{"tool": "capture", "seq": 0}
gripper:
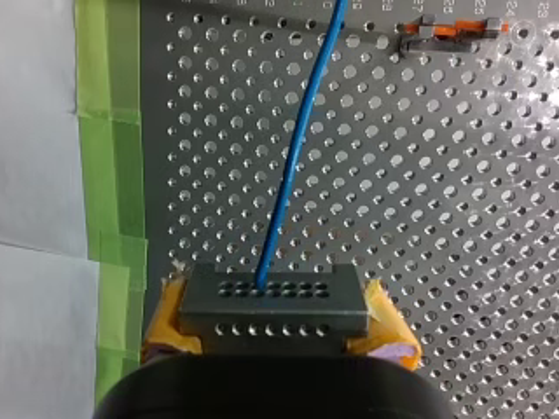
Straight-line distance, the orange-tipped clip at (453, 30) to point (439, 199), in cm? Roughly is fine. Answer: Roughly 20 centimeters
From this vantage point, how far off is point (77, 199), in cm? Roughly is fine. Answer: Roughly 43 centimeters
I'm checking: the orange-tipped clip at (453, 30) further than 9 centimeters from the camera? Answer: Yes
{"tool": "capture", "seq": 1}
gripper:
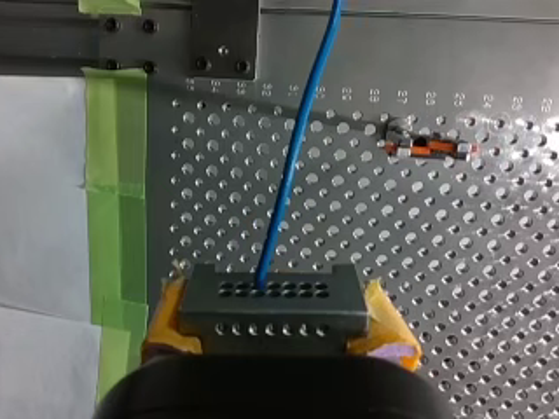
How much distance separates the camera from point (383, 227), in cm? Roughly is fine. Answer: Roughly 41 centimeters
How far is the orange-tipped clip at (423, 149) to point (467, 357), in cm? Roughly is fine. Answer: Roughly 25 centimeters
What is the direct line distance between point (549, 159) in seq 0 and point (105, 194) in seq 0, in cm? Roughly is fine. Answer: Roughly 33 centimeters
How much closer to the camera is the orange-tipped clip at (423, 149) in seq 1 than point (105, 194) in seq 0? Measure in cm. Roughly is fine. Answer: 18 centimeters
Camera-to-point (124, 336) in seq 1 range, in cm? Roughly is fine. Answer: Roughly 46 centimeters
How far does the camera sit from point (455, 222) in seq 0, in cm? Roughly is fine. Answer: Roughly 39 centimeters
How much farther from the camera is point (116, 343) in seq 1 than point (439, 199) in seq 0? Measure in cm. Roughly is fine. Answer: 7 centimeters
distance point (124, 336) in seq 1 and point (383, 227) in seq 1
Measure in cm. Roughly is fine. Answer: Roughly 24 centimeters
